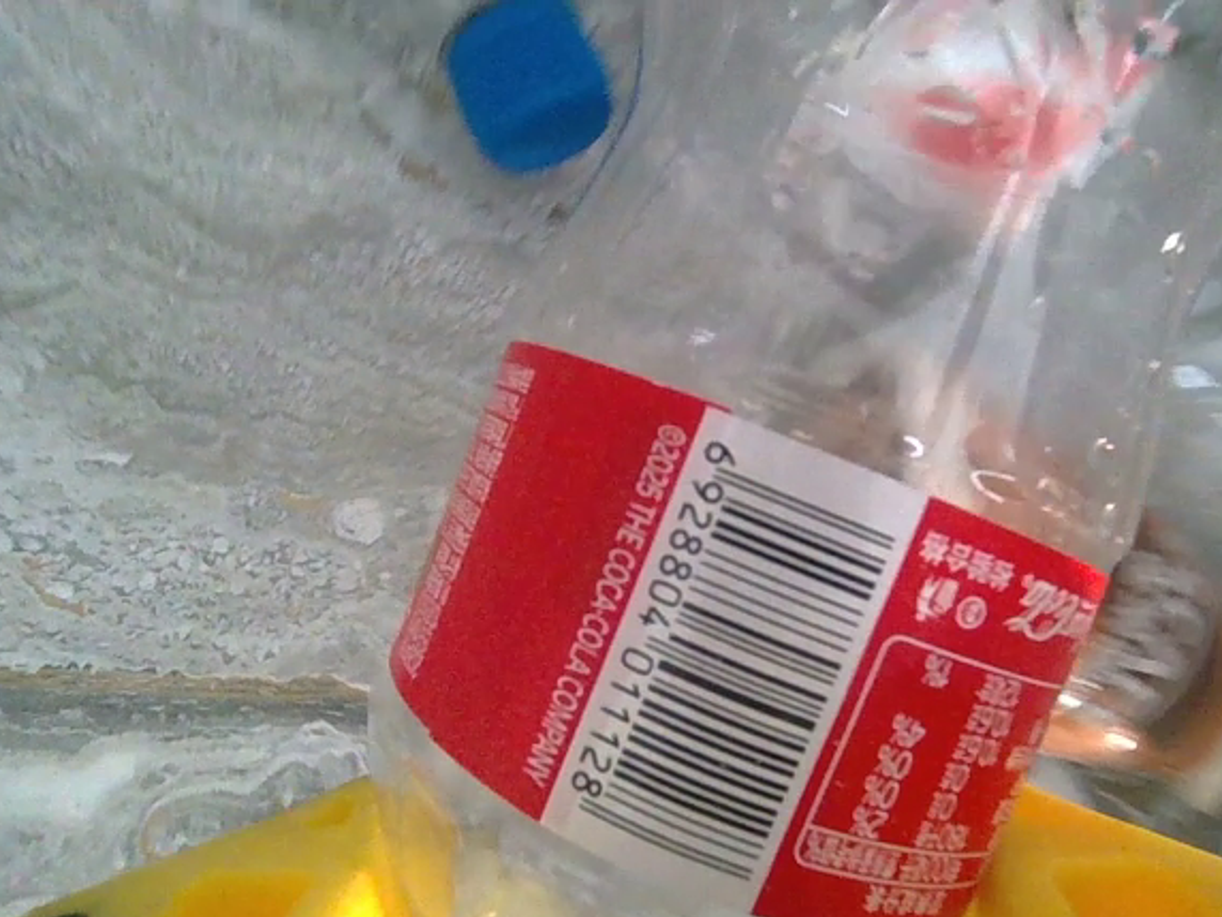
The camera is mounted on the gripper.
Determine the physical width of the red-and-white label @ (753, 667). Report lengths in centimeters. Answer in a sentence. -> The true width of the red-and-white label @ (753, 667) is 3.6 cm.
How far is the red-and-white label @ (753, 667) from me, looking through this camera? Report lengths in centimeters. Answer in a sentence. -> In this image, the depth of the red-and-white label @ (753, 667) is roughly 6.3 cm.
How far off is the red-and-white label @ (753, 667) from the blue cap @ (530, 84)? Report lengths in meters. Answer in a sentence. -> Measured point to point, the blue cap @ (530, 84) and the red-and-white label @ (753, 667) are 0.137 m apart.
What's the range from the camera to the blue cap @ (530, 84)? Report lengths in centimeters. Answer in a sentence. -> Along the camera's viewing axis, the blue cap @ (530, 84) is 15.9 cm out.
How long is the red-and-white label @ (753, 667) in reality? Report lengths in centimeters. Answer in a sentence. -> The actual length of the red-and-white label @ (753, 667) is close to 5.7 cm.
